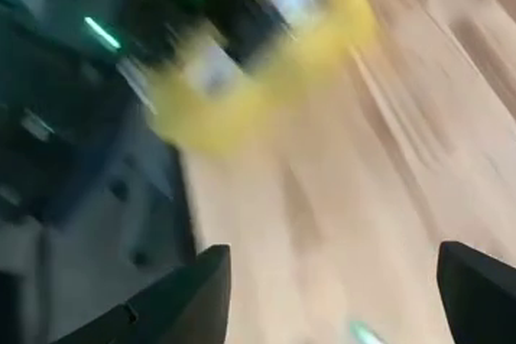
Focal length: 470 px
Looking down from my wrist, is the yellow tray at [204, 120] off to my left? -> Yep.
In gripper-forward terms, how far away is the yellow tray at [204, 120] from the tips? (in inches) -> 15.2 inches.
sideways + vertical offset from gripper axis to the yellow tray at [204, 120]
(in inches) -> 4.3 inches left; 2.3 inches down.
